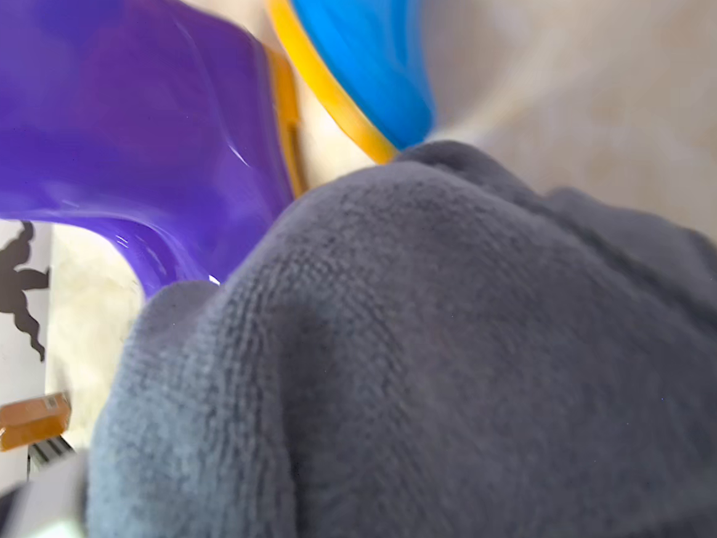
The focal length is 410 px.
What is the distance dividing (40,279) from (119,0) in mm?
650

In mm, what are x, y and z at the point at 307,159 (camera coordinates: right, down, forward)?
(-38, -74, 291)

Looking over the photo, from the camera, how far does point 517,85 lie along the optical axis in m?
0.215

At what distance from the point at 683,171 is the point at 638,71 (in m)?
0.042

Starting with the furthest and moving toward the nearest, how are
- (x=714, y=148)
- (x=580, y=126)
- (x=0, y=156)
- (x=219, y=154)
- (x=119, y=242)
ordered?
1. (x=119, y=242)
2. (x=219, y=154)
3. (x=580, y=126)
4. (x=714, y=148)
5. (x=0, y=156)

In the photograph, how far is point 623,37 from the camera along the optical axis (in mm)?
192

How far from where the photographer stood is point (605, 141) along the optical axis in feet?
0.649

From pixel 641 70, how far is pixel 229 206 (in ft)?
0.700

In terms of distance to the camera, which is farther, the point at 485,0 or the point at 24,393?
the point at 24,393

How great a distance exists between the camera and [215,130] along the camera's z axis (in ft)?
0.802

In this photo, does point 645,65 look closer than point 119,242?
Yes

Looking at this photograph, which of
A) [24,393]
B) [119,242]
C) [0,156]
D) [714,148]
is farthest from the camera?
[24,393]

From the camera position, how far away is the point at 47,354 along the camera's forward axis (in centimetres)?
60.7

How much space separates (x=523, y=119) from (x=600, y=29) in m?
0.044

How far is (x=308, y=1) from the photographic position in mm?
184

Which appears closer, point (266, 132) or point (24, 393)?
point (266, 132)

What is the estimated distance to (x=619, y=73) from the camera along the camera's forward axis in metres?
0.193

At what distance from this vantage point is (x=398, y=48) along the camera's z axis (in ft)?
0.624

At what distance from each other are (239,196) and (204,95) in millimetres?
62

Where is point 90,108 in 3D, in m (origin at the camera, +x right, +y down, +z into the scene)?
(-0.130, -0.073, 0.176)

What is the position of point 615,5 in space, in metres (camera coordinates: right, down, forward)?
(0.109, -0.107, 0.193)

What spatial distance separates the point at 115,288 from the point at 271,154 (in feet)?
1.057

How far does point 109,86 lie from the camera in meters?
0.183
